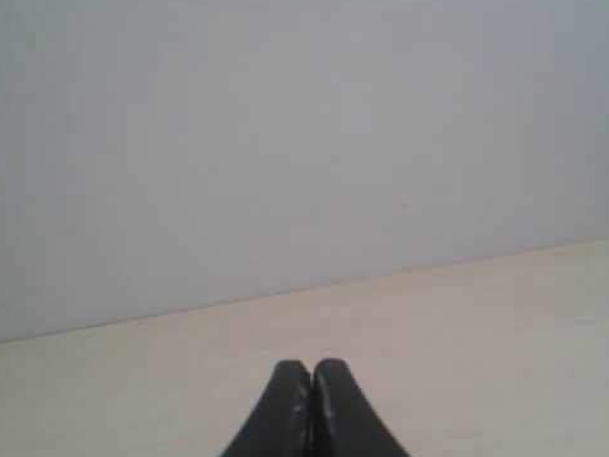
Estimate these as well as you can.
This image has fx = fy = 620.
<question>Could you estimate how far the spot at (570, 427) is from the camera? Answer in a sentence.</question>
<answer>The range from the camera to the spot at (570, 427) is 42.7 centimetres.</answer>
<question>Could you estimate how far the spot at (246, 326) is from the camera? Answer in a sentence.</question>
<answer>The range from the camera to the spot at (246, 326) is 64.0 centimetres.</answer>
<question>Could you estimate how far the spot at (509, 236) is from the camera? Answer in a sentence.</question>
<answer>The range from the camera to the spot at (509, 236) is 66.8 centimetres.</answer>
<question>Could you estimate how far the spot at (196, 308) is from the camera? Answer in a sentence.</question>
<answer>The range from the camera to the spot at (196, 308) is 70.0 centimetres.</answer>
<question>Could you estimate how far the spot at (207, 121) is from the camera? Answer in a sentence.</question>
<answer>The range from the camera to the spot at (207, 121) is 61.3 centimetres.</answer>
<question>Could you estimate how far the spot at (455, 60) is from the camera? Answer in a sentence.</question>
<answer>The range from the camera to the spot at (455, 60) is 58.8 centimetres.</answer>
